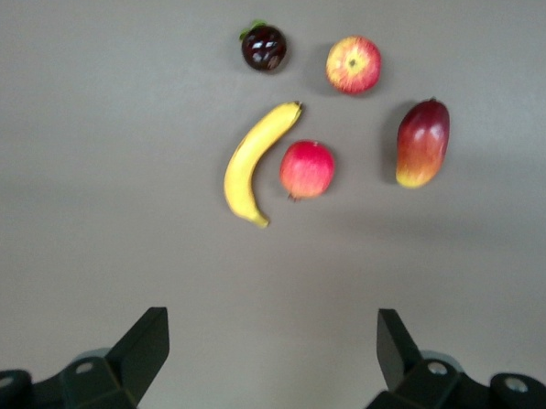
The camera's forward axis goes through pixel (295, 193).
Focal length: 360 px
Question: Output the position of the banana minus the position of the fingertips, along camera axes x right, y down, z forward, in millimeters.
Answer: (-9, -165, 322)

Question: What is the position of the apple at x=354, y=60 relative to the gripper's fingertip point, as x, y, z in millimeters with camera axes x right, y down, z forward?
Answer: (84, -228, 278)

